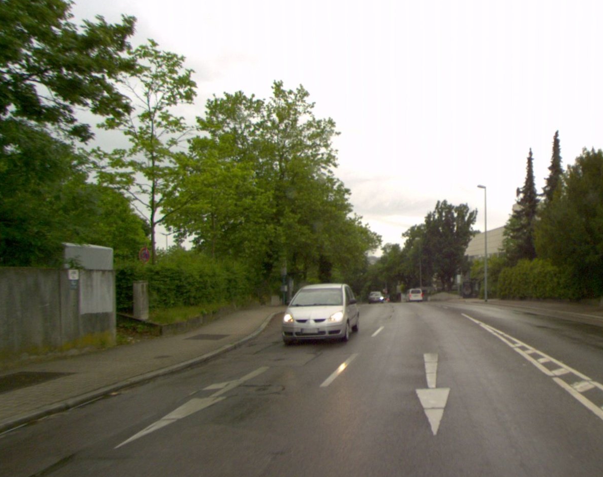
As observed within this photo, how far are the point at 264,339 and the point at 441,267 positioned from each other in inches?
2258

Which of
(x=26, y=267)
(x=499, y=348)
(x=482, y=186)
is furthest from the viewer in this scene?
(x=482, y=186)

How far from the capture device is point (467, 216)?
2778 inches

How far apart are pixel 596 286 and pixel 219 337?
1895cm

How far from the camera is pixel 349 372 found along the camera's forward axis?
8289mm

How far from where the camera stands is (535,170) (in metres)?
37.7

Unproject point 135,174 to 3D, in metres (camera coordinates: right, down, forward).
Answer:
(-5.64, -2.26, 19.53)

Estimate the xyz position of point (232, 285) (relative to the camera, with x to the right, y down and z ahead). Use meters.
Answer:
(-3.17, 2.51, 25.79)

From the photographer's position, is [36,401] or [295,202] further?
[295,202]

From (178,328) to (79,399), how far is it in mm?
6944

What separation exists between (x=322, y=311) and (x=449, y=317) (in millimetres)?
8813

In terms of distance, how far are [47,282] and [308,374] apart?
18.2ft

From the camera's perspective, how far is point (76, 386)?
28.3ft

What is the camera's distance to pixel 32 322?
33.7 feet

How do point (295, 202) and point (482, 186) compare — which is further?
point (482, 186)

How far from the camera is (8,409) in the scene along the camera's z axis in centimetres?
732

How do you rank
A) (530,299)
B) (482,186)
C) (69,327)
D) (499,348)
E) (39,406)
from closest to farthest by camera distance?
(39,406), (499,348), (69,327), (530,299), (482,186)

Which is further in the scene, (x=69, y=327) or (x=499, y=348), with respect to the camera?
(x=69, y=327)

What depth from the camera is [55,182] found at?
1597 cm

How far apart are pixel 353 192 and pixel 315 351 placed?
26953mm

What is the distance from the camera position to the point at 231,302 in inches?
977

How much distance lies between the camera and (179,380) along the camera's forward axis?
9.35m

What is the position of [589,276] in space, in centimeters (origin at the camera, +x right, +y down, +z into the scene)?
(1589, 195, 2225)
